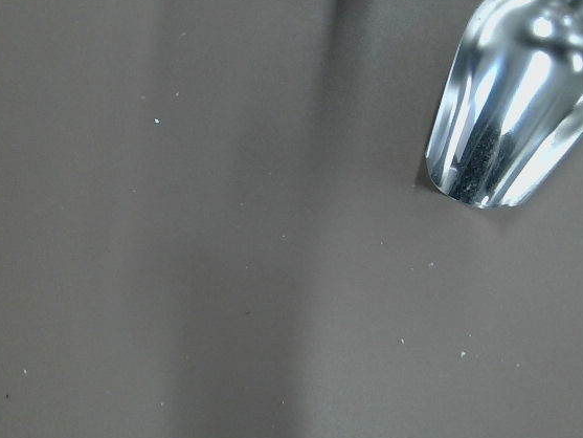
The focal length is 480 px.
The spot at [426, 319] — depth, in m?
=> 0.323 metres
How far does the spot at [495, 174] lie from the point of view of this shot, in m?
=> 0.300 metres
distance camera the spot at [516, 294]
Report lengths in m.
=> 0.319 metres
Where along the depth axis is the spot at [24, 109], counting from the camera, in m?
=> 0.346 metres
the depth at the spot at [246, 340], in m?
=> 0.332 metres
I want to know how far the spot at [45, 415] is from the camera. Report lengths in m.
=> 0.343 metres
Between the spot at [516, 294] and the spot at [24, 109], what's the distance, in m?
=> 0.363 metres
What distance is the spot at [321, 382] from the camera at, in m?
=> 0.328 metres
